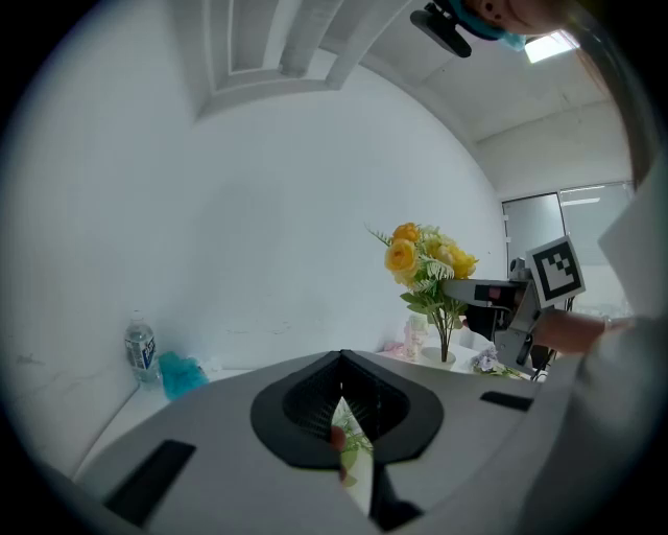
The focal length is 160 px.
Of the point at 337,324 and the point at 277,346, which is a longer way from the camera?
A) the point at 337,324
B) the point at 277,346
A
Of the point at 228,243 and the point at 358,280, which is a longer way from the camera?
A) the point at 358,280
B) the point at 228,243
A
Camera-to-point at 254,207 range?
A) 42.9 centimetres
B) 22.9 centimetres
A
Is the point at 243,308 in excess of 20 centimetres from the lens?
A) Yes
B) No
A
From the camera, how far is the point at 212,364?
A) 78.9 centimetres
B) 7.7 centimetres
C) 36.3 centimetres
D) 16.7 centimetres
C
